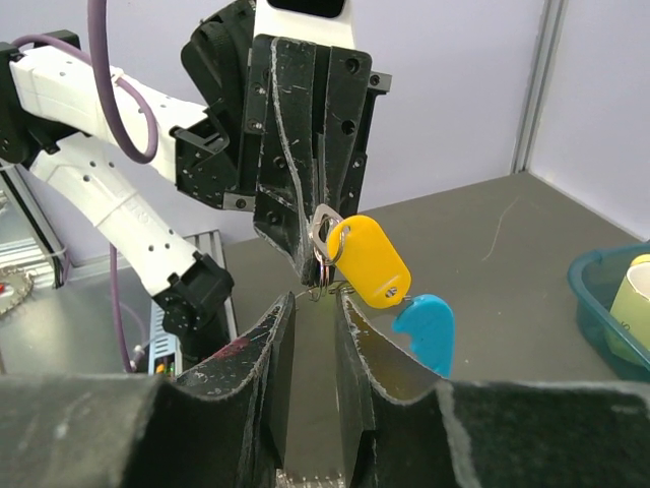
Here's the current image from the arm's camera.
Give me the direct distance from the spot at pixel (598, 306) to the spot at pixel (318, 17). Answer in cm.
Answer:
Somewhere around 47.0cm.
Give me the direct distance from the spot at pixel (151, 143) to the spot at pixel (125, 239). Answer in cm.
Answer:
Somewhere around 17.1cm.
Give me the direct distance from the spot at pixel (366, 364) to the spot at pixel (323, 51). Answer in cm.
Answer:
Somewhere around 16.3cm.
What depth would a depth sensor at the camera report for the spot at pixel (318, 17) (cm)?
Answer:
It's 20.8cm away.
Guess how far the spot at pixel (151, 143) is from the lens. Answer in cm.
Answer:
Roughly 32.7cm from the viewpoint.
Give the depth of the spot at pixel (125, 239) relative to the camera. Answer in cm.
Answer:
Estimated at 45.4cm.
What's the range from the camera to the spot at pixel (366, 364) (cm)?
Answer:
The spot at pixel (366, 364) sits about 8.7cm away.
